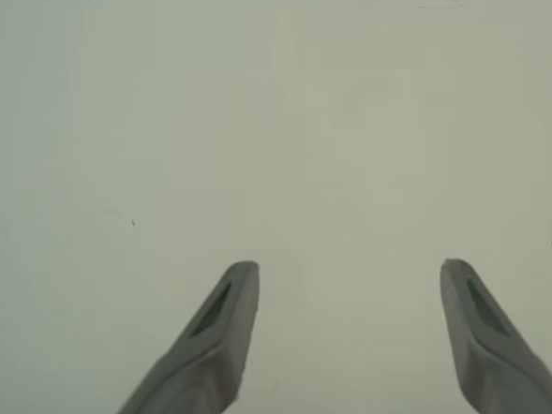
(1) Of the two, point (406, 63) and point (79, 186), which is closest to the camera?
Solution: Point (406, 63)
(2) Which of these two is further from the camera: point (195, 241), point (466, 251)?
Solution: Point (195, 241)
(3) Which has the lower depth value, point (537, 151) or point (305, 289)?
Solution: Point (537, 151)
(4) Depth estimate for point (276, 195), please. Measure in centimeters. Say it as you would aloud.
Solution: Sixty-one centimetres
